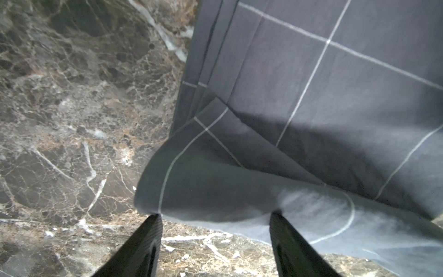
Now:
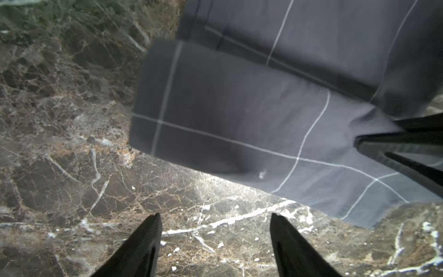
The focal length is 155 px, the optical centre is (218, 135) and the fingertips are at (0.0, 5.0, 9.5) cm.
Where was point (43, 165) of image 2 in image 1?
[30, 159]
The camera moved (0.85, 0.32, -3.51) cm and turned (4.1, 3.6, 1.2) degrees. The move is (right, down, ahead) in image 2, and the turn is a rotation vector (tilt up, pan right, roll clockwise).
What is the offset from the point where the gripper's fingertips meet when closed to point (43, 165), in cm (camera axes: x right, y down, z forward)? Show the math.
Same point in image 1: (30, 159)
Lens distortion: small
Corrected for the turn = (30, 159) rotated by (-4.1, -3.6, -1.2) degrees = (1, 178)
Parallax in x = 1 - 43 = -42 px
Pixels from centre = 1 - 218 = -217 px
Depth = (focal length * move right - pixels from centre * move ahead) / parallax = (155 * 0.85 - (-217) * (-3.51)) / (-42) = (131.75 - 761.67) / (-42) = -629.92 / (-42) = 15.0 cm
Right of the camera ~ -17.0 cm
Down from the camera ~ 2.7 cm
Offset = (right, down, depth) - fingertips = (-17.0, 2.7, 15.0) - (0.0, 5.0, 9.5) = (-17.0, -2.3, 5.5) cm
Between the fingers? no
